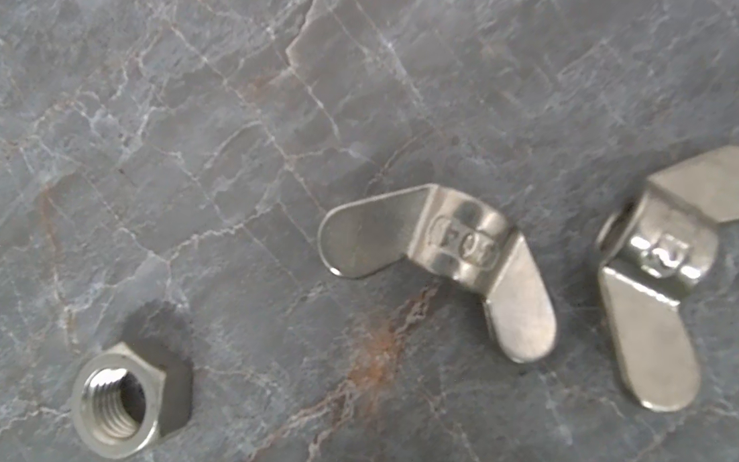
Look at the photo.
Checking: how far is the spot at pixel 405,343 from my camera right now? Answer: Approx. 10.6 centimeters
How long would a straight line from the spot at pixel 405,343 to the spot at pixel 154,290 be? Answer: Approx. 6.7 centimeters
In this picture, how far from the camera is the spot at pixel 41,208? Answer: Approx. 12.9 centimeters
